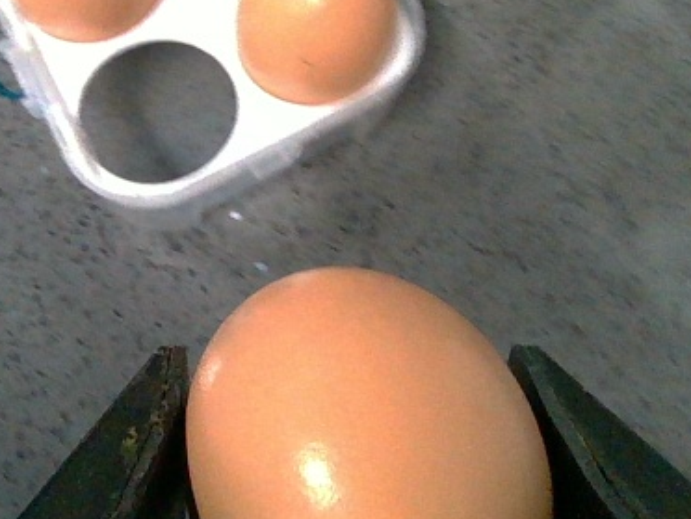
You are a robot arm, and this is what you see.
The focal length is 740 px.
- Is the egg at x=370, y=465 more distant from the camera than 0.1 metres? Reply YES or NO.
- NO
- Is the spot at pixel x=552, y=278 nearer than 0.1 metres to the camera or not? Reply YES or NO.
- NO
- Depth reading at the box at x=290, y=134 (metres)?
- 0.185 metres
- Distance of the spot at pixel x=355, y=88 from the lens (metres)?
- 0.186 metres
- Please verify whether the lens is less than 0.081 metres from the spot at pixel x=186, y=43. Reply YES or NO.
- NO
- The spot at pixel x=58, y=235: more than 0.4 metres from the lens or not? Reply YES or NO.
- NO
